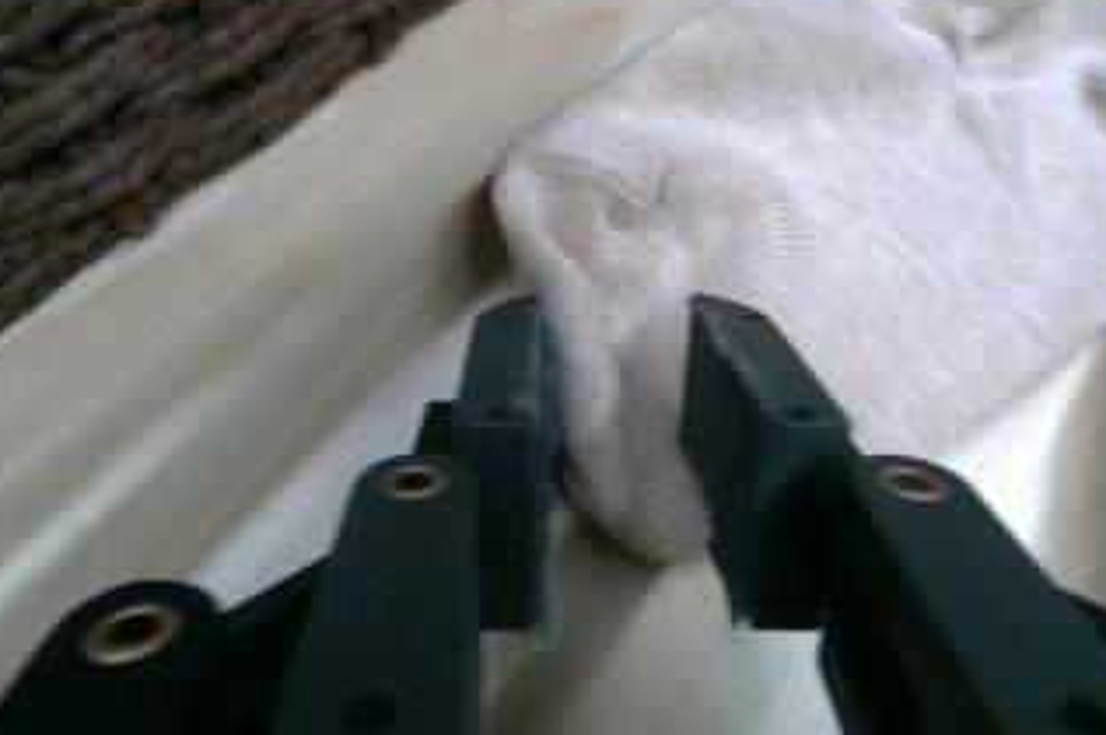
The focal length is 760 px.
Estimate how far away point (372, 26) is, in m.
0.133
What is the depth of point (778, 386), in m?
0.076
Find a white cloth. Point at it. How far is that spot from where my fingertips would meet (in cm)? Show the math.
Where the fingertips would meet: pixel (614, 365), depth ≈ 11.4 cm
White cloth: pixel (911, 155), depth ≈ 12.1 cm
Ahead = object depth − fingertip depth = 12.1 − 11.4 = 0.7 cm
Right of the fingertips ≈ 4.8 cm
Down from the fingertips ≈ -3.3 cm
Distance = √(ahead² + right² + down²) = √(0.7² + 4.8² + (-3.3)²) = 5.9 cm
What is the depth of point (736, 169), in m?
0.107
